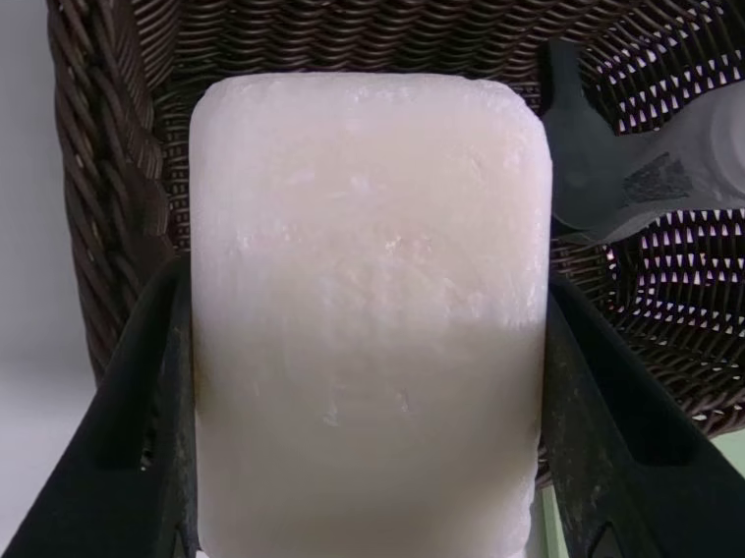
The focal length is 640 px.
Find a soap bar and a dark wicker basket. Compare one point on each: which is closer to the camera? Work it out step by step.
Soap bar: at (369, 179), depth: about 10.7 cm
Dark wicker basket: at (177, 12), depth: about 22.3 cm
Depths: 10.7 < 22.3
Closer to the camera: soap bar
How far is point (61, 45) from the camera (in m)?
0.156
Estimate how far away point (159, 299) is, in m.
0.118
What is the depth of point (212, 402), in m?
0.113
